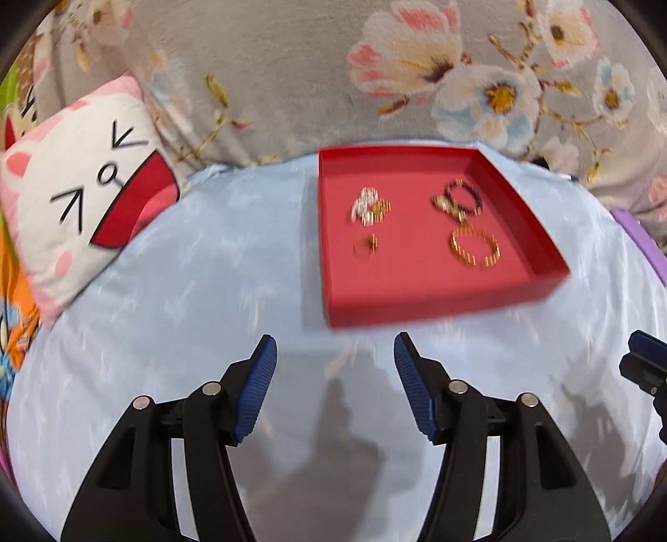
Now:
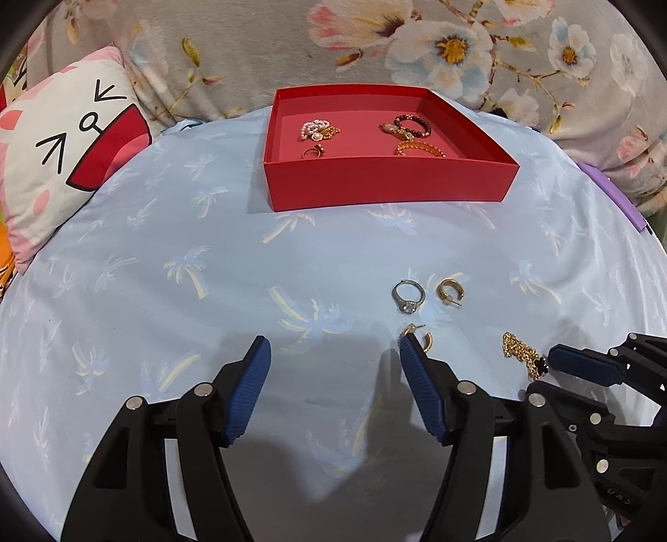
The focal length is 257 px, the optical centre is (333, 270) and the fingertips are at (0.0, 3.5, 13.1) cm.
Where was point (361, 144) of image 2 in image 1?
[413, 228]
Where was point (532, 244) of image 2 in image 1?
[568, 351]
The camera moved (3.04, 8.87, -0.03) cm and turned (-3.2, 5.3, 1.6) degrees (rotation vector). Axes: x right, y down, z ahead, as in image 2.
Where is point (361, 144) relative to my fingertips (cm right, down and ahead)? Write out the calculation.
Match in image 1: (413, 228)
Lens distortion: too large to triangulate
Estimated depth: about 28.5 cm
Right of the camera: about 3.3 cm
Down from the camera: about -15.4 cm
Offset = (right, down, depth) - fingertips = (3.3, -15.4, 28.5) - (0.0, 3.5, 13.1) = (3.3, -18.9, 15.4) cm
Between the fingers? no
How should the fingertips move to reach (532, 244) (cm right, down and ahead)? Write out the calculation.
Match in image 1: (568, 351)
Lens distortion: too large to triangulate
Estimated depth: about 18.7 cm
Right of the camera: about 18.6 cm
Down from the camera: about -2.5 cm
Offset = (right, down, depth) - fingertips = (18.6, -2.5, 18.7) - (0.0, 3.5, 13.1) = (18.6, -6.0, 5.6) cm
Between the fingers? no
